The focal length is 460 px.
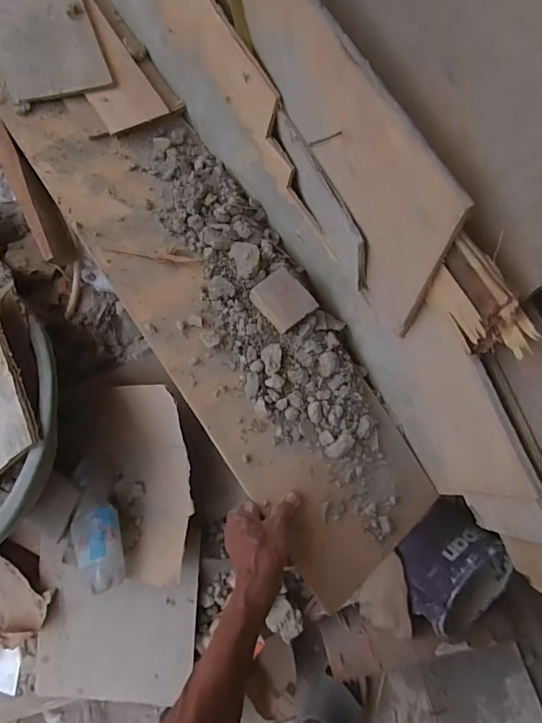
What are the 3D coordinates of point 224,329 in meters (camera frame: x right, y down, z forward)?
(-0.064, -0.043, 0.625)

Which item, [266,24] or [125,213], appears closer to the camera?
[266,24]

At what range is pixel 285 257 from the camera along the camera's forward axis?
67.4cm

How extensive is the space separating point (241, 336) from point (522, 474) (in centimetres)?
36.9

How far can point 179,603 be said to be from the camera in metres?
0.73

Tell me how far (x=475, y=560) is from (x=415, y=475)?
168 mm

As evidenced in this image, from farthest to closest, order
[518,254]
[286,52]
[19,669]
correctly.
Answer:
[19,669] → [286,52] → [518,254]

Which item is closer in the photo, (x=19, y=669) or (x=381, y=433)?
(x=381, y=433)

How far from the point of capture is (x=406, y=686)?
976mm

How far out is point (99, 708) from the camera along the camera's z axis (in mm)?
989

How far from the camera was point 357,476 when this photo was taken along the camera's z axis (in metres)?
0.61

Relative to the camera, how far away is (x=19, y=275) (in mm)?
694

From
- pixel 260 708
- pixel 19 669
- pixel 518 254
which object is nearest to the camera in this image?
pixel 518 254

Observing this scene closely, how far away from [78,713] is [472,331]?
1332 mm

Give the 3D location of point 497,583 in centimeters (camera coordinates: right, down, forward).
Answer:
(39.4, 38.6, 79.5)

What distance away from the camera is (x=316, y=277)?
67.8 cm

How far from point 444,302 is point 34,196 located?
0.61m

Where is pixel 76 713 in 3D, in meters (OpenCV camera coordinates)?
(-0.482, 0.871, 1.127)

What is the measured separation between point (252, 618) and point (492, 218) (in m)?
0.42

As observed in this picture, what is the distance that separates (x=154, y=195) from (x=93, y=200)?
0.09 meters

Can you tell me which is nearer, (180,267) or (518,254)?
(518,254)

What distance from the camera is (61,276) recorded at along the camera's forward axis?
28.59 inches

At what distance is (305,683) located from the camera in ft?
3.19
